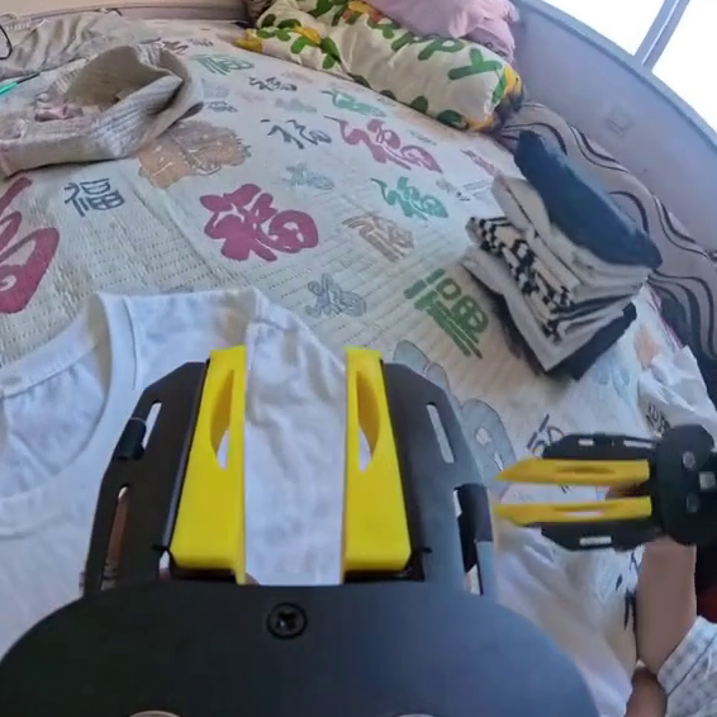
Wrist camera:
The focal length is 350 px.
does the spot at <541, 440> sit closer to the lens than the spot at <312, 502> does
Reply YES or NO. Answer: NO
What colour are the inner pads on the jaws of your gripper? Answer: The inner pads are yellow.
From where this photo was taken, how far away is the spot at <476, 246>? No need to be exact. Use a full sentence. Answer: Along the camera's viewing axis, the spot at <476, 246> is 432 mm out.
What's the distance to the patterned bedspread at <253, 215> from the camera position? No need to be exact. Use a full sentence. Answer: From where the picture was taken, the patterned bedspread at <253, 215> is about 365 mm away.
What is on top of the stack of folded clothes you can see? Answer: A dark blue folded garment
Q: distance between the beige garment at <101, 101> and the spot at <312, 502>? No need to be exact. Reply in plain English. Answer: Straight-line distance, the beige garment at <101, 101> to the spot at <312, 502>: 601 mm.
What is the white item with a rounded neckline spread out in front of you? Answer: A shirt
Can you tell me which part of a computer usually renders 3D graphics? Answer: The graphics card (GPU)
